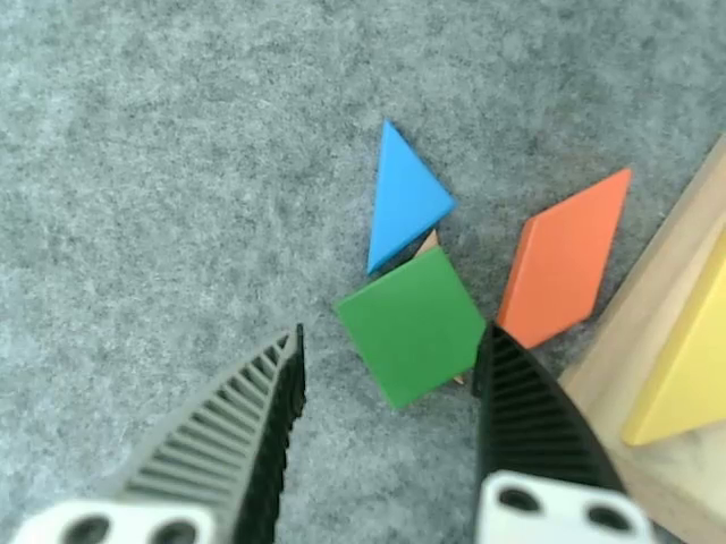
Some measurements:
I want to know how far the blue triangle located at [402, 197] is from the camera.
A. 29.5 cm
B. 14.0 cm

B. 14.0 cm

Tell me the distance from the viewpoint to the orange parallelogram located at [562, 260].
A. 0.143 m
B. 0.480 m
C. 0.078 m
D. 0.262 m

A. 0.143 m

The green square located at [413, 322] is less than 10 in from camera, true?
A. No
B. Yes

B. Yes

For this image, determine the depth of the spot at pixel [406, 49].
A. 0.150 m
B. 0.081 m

A. 0.150 m

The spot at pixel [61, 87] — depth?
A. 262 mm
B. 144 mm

B. 144 mm

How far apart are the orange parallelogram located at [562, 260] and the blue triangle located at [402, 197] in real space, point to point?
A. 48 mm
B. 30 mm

A. 48 mm

